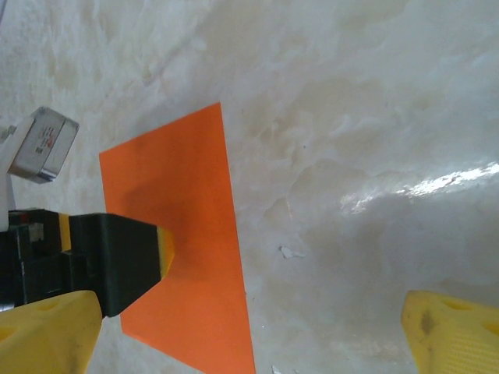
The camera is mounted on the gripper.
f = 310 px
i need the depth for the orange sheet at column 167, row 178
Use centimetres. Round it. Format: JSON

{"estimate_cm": 25}

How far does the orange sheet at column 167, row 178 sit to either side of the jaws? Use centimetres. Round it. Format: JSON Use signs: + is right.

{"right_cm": -7}

